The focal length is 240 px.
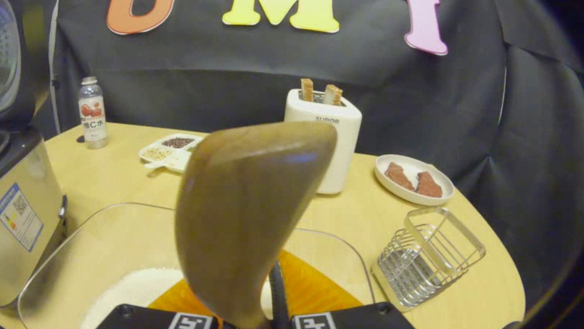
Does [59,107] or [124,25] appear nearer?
[124,25]

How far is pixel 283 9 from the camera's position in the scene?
570mm

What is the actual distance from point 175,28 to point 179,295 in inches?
30.87

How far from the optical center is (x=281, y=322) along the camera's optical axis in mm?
71

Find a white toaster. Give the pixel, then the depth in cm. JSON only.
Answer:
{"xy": [346, 141], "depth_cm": 35.6}

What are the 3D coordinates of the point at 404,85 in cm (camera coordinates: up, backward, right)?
(28.1, -65.9, 37.5)

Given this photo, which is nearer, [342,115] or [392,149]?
[342,115]

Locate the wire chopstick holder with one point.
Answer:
(426, 254)

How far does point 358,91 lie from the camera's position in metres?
0.67

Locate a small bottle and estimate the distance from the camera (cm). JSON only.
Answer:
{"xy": [92, 112], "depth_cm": 38.1}

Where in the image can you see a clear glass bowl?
[73, 258]

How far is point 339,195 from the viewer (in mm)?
408

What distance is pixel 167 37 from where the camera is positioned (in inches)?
22.00

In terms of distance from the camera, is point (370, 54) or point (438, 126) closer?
point (370, 54)

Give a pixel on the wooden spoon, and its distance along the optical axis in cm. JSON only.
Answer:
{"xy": [248, 213], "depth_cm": 5.0}

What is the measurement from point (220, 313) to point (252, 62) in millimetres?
699

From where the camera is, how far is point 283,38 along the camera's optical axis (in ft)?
1.99

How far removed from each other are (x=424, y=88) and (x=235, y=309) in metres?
0.83

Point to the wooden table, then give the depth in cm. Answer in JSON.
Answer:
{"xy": [125, 171], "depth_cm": 36.6}

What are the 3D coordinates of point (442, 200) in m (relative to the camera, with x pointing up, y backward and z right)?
(-0.082, -0.397, 0.310)

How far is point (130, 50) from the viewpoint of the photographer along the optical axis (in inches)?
21.56

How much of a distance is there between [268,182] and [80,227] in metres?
0.33

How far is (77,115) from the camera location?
60.7 cm
